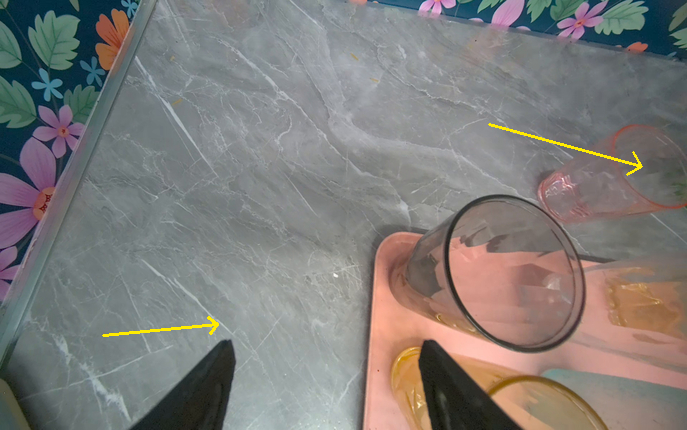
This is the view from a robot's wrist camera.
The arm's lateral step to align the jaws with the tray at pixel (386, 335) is 6.2 centimeters to the right.
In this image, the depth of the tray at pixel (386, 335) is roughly 25.4 centimeters.
